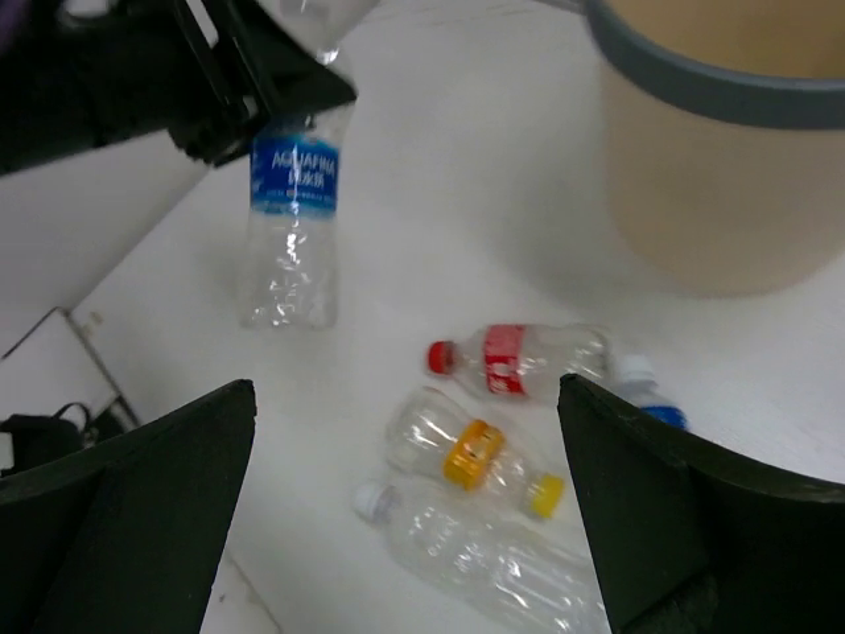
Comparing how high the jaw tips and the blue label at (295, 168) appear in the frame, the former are lower.
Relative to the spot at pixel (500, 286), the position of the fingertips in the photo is lower.
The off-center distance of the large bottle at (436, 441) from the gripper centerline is 0.6 inches right.
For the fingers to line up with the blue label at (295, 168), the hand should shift 2.8 inches left.
